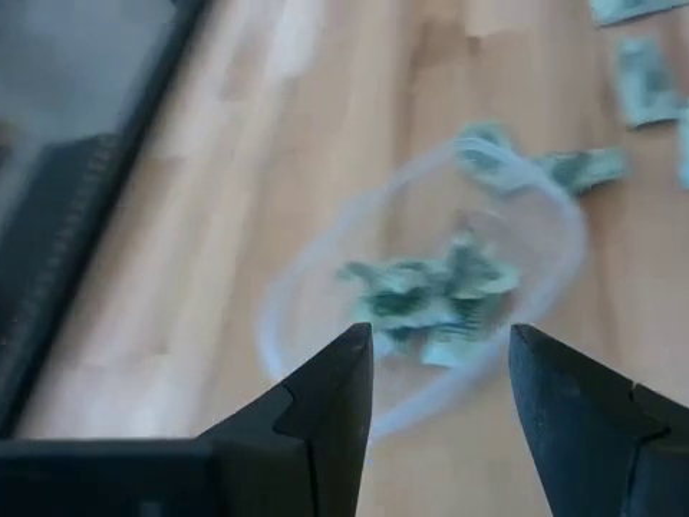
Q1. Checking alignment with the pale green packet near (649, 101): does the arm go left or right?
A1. right

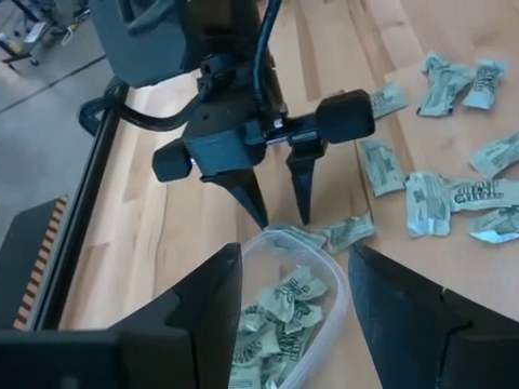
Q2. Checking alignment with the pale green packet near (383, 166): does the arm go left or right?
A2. right

